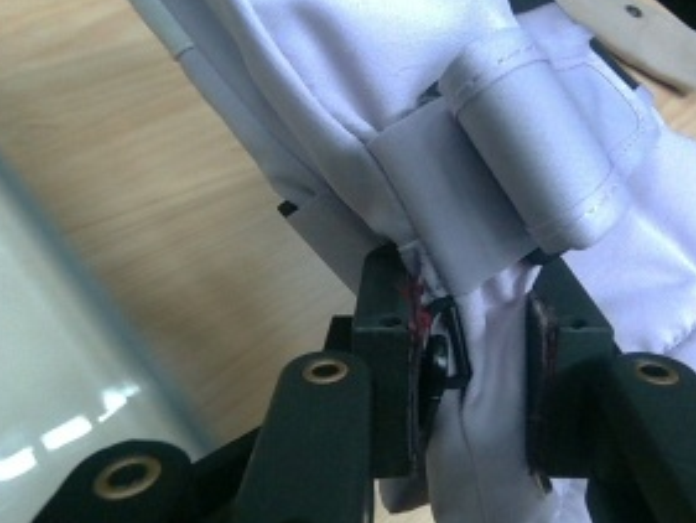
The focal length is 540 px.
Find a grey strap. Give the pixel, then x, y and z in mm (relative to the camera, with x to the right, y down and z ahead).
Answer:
(528, 159), at (26, -15, 75)

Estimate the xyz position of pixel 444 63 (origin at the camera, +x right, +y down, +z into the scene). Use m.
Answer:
(0.016, -0.033, 0.088)

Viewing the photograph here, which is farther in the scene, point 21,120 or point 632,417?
point 21,120

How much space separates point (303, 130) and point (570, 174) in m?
0.043

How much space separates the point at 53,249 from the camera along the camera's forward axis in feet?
0.841

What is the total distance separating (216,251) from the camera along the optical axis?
26.8 centimetres

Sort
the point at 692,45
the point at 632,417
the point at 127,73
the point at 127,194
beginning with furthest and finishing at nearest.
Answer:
the point at 692,45, the point at 127,73, the point at 127,194, the point at 632,417

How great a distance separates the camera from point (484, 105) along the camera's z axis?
7.6 cm

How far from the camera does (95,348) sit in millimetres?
236

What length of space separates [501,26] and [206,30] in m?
0.051

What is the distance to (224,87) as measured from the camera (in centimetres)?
9.9

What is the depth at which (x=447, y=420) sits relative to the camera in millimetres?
85

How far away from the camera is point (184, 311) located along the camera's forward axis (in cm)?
25.0

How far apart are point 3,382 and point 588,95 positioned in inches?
9.13

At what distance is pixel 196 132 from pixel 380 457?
0.260m

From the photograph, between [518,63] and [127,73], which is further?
[127,73]

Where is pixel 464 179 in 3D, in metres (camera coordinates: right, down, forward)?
(0.019, -0.013, 0.084)

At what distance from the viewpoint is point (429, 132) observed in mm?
83
